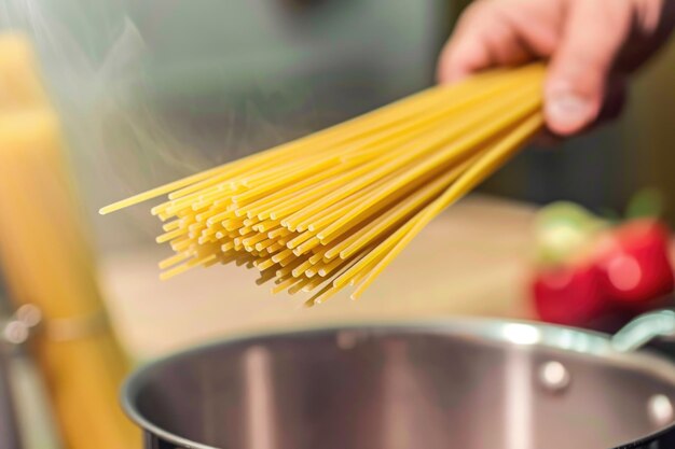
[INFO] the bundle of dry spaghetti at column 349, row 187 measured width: 2.4 inches.
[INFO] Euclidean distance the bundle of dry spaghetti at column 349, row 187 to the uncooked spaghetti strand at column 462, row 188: 3.1 inches.
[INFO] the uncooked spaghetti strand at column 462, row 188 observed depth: 31.4 inches.
